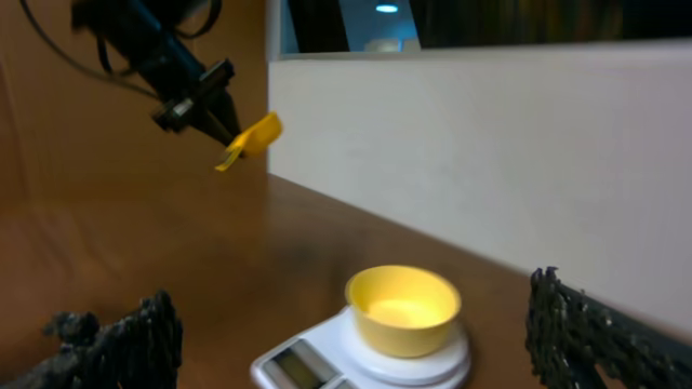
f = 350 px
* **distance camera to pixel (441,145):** 0.702 m
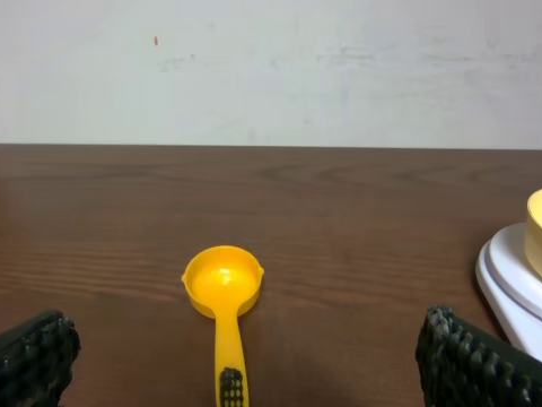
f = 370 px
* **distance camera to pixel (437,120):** 0.592 m
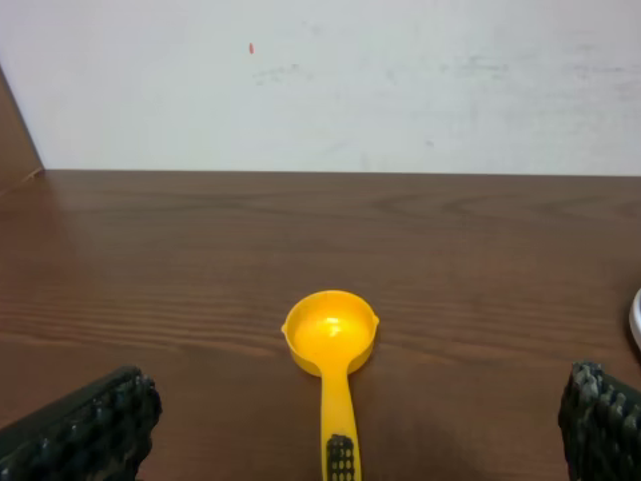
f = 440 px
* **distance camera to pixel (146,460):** 0.262 m
